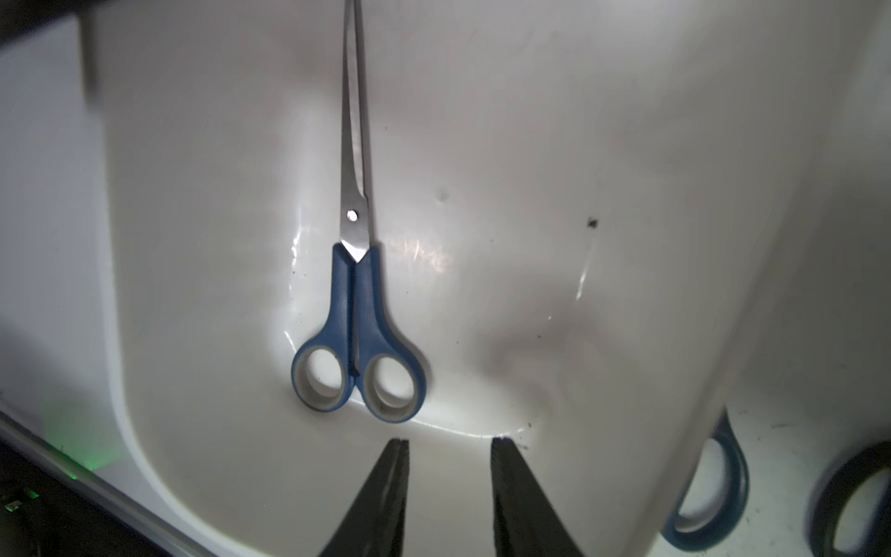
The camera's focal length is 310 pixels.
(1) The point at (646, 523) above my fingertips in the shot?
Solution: No.
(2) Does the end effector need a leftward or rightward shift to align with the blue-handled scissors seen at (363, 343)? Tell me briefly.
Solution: Left.
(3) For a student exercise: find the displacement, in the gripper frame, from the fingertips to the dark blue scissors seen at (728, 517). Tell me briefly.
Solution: 135 millimeters right, 74 millimeters down and 24 millimeters forward.
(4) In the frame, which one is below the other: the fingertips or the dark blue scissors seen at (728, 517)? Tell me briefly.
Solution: In the frame, the dark blue scissors seen at (728, 517) is below the fingertips.
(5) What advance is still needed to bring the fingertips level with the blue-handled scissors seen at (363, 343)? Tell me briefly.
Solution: Around 63 millimeters forward.
